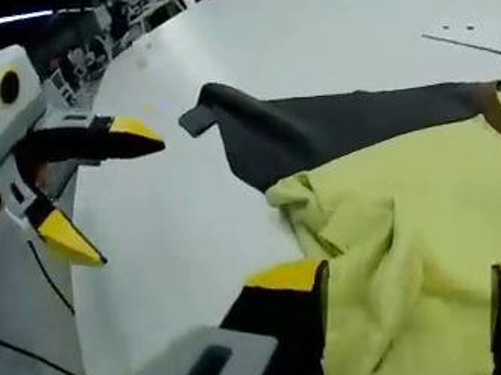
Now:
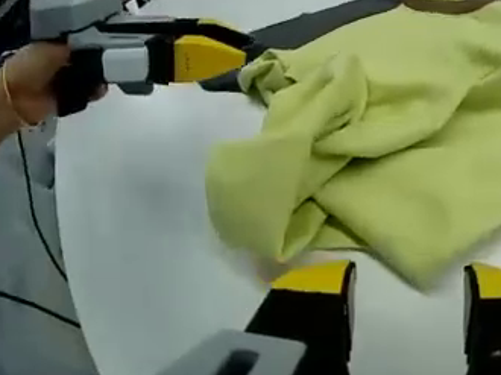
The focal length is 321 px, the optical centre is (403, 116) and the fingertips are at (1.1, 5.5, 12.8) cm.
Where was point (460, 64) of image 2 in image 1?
out of view
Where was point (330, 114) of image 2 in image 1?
[372, 349]
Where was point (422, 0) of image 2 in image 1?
out of view
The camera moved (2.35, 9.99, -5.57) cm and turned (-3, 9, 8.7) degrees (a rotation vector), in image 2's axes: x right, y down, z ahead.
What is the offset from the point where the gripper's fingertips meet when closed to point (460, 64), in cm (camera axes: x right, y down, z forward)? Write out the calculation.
Same point in image 1: out of view, so can't triangulate
Depth ≈ 23.6 cm
Right of the camera = (x - centre x) · depth / focal length = (460 - 403) · 23.6 / 321 = 4.2 cm
Down from the camera = (y - centre y) · depth / focal length = (64 - 116) · 23.6 / 321 = -3.8 cm
From the fingertips = (right, down, depth) - fingertips = (4.2, -3.8, 23.6) - (1.1, 5.5, 12.8) = (3.1, -9.3, 10.8) cm
Between the fingers? no
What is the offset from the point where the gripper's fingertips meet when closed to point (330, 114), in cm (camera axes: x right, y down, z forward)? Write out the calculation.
Same point in image 1: (372, 349)
Lens distortion: too large to triangulate
Depth ≈ 16.5 cm
Right of the camera = (x - centre x) · depth / focal length = (330 - 403) · 16.5 / 321 = -3.8 cm
Down from the camera = (y - centre y) · depth / focal length = (114 - 116) · 16.5 / 321 = -0.1 cm
From the fingertips = (right, down, depth) - fingertips = (-3.8, -0.1, 16.5) - (1.1, 5.5, 12.8) = (-4.9, -5.6, 3.7) cm
Between the fingers? no
